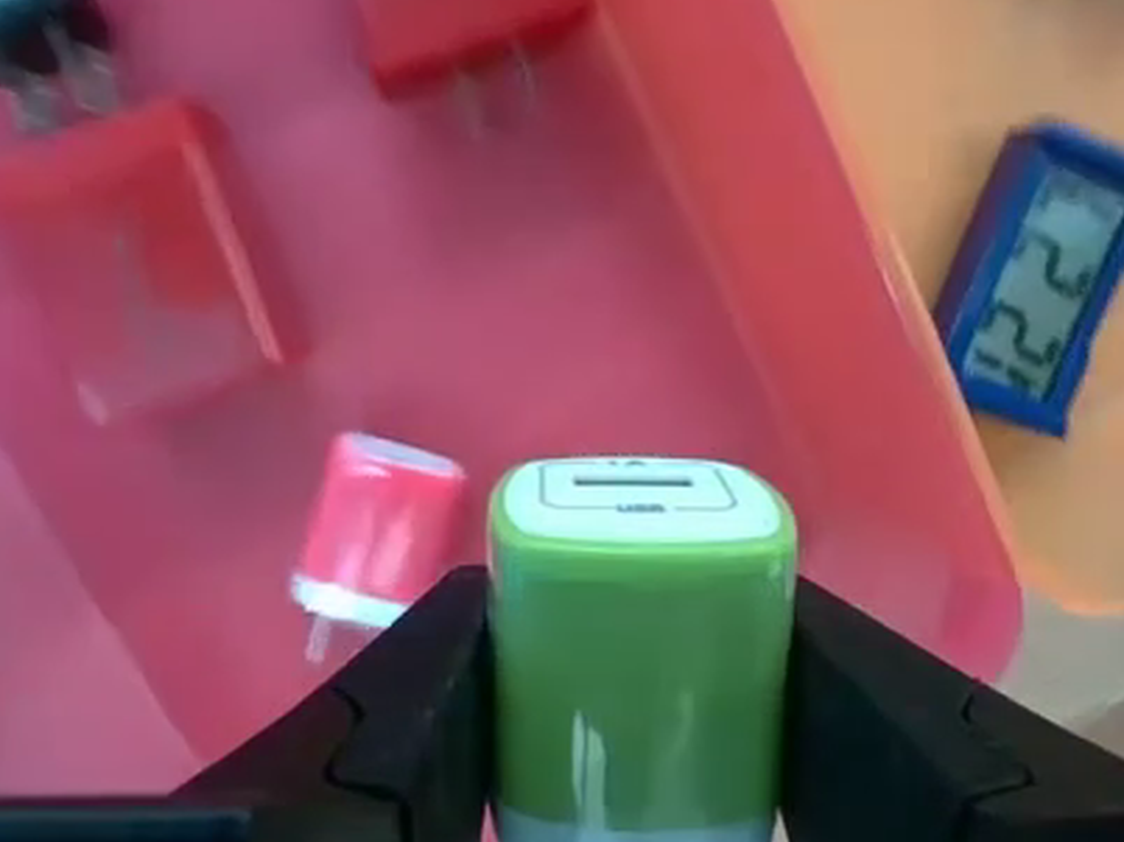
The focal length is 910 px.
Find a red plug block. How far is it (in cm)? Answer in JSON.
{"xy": [459, 9], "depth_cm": 17.2}
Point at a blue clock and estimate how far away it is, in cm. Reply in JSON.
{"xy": [1075, 194], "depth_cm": 19.7}
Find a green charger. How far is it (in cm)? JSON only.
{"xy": [641, 544], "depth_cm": 7.9}
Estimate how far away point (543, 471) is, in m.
0.10
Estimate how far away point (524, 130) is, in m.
0.20
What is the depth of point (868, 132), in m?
0.21
